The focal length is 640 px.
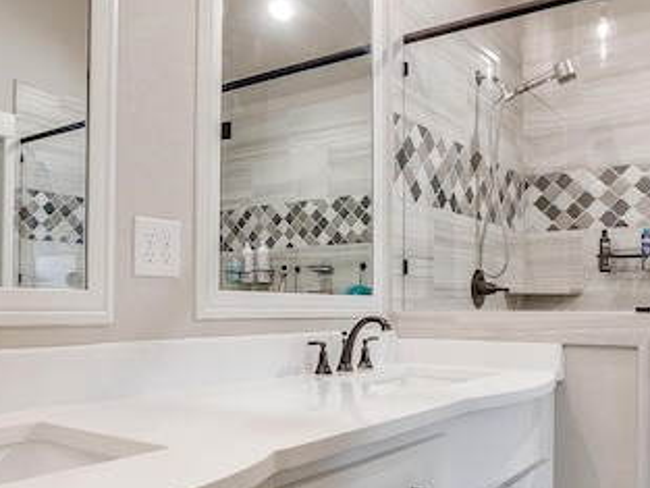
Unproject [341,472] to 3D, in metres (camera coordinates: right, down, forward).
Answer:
(0.02, 0.31, 0.85)

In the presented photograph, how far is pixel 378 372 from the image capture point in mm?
1709

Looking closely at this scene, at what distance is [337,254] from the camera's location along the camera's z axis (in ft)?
6.25

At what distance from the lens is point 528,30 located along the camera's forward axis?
2.56 metres

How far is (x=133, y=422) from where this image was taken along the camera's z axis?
935 millimetres

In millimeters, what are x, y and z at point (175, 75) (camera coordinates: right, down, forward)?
(-315, -347, 1407)

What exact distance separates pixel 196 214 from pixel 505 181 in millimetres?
1825

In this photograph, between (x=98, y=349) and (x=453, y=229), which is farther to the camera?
(x=453, y=229)

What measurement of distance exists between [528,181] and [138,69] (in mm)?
2167

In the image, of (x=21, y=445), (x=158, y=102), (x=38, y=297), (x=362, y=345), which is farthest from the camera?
(x=362, y=345)

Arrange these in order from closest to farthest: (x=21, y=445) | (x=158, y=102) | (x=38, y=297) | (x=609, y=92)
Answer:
(x=21, y=445) < (x=38, y=297) < (x=158, y=102) < (x=609, y=92)

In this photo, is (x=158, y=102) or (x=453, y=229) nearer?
(x=158, y=102)

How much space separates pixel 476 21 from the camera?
2242mm

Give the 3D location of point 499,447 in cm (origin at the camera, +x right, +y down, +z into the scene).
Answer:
(37, 43, 131)

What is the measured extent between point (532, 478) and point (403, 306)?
76 centimetres

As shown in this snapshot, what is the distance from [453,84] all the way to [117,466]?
212cm

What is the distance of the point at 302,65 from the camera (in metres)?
1.86

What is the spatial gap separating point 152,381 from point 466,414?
61 cm

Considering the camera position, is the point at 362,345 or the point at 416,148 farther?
the point at 416,148

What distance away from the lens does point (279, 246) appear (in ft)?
5.59

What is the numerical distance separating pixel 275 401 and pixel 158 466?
1.72ft

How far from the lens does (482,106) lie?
2718 mm

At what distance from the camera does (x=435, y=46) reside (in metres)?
2.35
